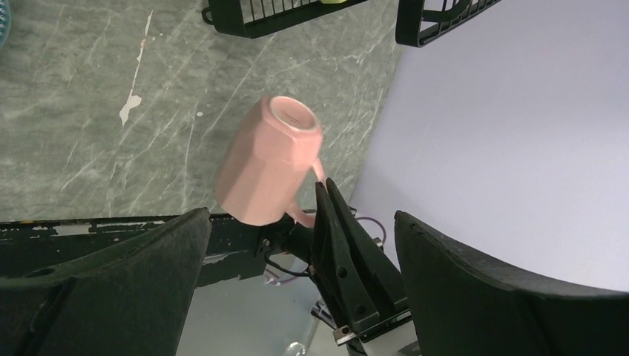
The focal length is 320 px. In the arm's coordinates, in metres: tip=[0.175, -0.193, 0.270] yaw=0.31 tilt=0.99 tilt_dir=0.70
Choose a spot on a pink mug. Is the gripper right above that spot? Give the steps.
Pink mug: at (271, 156)
Where the gripper would land: (64, 106)
Error right in the picture ≈ 0.073 m
Error up in the picture ≈ -0.025 m
Picture right, in the arm's axes = (cos(yaw), sin(yaw)) = (cos(0.31), sin(0.31)) = (0.952, 0.305)
Picture up, in the arm's axes = (-sin(yaw), cos(yaw)) = (-0.305, 0.952)
Move = error right × picture right + error up × picture up = 0.073 × (0.952, 0.305) + (-0.025) × (-0.305, 0.952) = (0.077, -0.002) m
Target = tip + move = (0.175, -0.193) + (0.077, -0.002) = (0.252, -0.195) m
Distance to move = √(0.077² + (-0.002)²) = 0.077 m
Lined up (within 0.02 m)? 0.077 ≥ 0.02, so no
